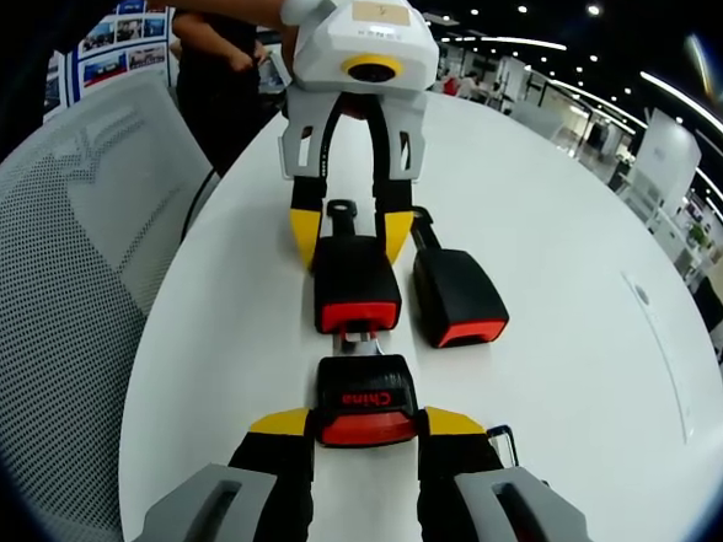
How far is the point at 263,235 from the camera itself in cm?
22.5

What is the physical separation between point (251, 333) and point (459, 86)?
503.9cm

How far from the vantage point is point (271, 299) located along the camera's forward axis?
7.04 inches

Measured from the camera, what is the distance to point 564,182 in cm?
48.3

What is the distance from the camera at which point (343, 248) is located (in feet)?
0.582

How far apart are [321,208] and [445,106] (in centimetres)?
99.7

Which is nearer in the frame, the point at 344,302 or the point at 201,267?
the point at 344,302

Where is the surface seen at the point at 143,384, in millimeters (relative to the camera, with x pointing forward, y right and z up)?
(118, -148, -74)

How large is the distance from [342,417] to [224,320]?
0.111m

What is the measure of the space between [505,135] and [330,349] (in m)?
0.876

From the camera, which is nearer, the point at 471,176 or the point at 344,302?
the point at 344,302

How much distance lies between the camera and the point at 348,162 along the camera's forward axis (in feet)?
1.127

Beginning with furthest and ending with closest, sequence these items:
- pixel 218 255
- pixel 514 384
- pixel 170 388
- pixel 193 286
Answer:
1. pixel 218 255
2. pixel 193 286
3. pixel 514 384
4. pixel 170 388

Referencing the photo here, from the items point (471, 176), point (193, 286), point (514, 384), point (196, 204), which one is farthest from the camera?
point (471, 176)

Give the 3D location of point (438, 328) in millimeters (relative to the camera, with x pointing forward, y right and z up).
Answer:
(152, 47, -35)

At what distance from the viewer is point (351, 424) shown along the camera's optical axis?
100 mm

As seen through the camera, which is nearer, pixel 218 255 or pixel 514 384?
pixel 514 384

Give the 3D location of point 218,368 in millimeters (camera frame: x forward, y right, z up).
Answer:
(138, -90, -60)

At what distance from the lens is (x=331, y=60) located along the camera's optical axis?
10.3 cm

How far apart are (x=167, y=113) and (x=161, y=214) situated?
132 mm

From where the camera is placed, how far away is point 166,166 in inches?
8.93

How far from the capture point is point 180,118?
0.229 meters

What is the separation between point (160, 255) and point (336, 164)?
0.823ft
